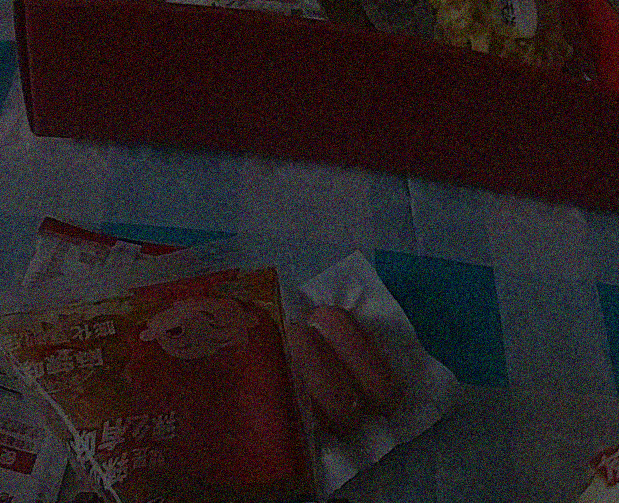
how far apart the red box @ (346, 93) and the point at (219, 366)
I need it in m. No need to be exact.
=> 0.14 metres
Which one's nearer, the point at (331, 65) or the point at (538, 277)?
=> the point at (331, 65)
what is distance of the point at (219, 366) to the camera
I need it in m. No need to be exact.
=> 0.15 metres
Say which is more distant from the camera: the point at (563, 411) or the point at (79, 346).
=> the point at (563, 411)
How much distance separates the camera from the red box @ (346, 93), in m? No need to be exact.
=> 0.26 metres
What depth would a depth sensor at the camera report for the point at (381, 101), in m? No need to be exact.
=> 0.26 metres
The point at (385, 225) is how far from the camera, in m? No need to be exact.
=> 0.28 metres
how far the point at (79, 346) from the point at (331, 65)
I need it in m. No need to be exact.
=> 0.15 metres
